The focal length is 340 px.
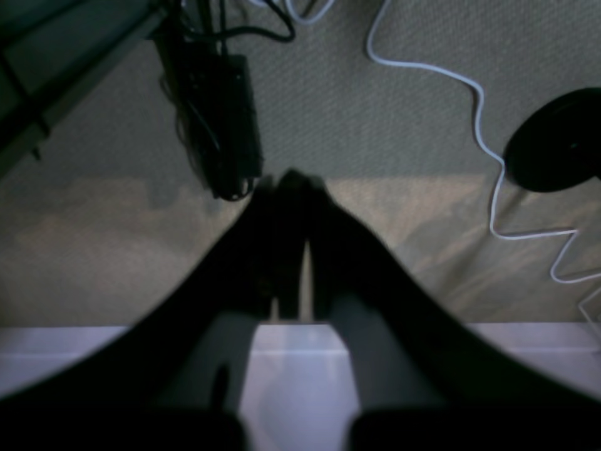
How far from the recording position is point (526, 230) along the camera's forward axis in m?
0.792

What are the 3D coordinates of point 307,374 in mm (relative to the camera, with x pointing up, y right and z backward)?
(-443, 20, -1015)

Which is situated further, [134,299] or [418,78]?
[134,299]

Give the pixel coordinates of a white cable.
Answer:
(477, 131)

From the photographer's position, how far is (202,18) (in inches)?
18.45

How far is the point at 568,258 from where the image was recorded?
0.870 metres

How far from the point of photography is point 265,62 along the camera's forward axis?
1.722 feet

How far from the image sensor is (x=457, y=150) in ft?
2.114

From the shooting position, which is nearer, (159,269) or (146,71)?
(146,71)

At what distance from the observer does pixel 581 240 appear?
82.7 centimetres

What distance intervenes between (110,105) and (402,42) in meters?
0.482

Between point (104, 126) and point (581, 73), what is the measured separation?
810 millimetres

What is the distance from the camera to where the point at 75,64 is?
181 millimetres

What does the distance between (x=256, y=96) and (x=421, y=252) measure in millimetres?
532

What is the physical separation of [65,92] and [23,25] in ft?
0.104

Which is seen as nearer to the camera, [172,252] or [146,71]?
[146,71]

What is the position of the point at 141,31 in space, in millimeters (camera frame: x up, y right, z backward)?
(130, -107, -231)

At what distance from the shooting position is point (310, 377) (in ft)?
3.322
